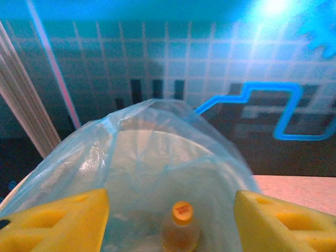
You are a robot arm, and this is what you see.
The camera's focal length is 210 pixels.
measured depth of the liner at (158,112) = 275 millimetres
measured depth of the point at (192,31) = 335 millimetres
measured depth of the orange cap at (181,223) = 270 millimetres
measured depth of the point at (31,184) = 199 millimetres
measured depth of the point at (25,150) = 441 millimetres
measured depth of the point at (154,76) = 390 millimetres
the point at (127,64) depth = 376 millimetres
